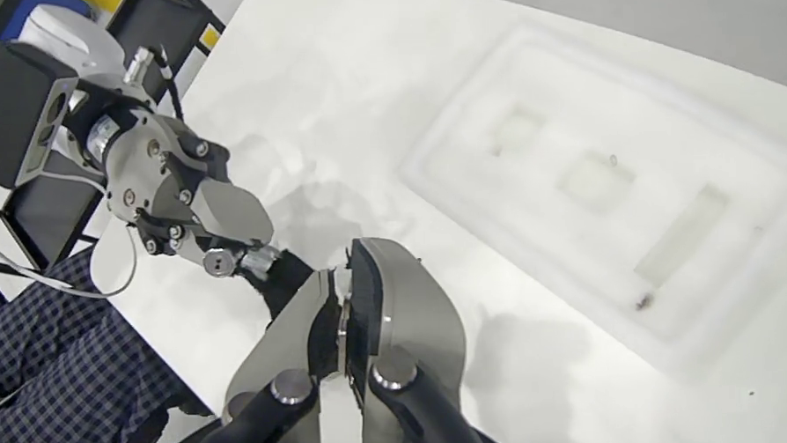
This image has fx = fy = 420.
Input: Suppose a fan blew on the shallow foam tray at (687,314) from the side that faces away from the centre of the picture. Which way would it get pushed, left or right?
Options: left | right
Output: left
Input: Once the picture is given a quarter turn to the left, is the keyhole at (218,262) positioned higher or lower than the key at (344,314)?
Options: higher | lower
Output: lower
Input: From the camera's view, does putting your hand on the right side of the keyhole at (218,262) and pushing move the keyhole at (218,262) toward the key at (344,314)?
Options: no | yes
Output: no
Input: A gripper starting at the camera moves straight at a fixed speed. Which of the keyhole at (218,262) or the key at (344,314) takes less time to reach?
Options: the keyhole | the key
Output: the key
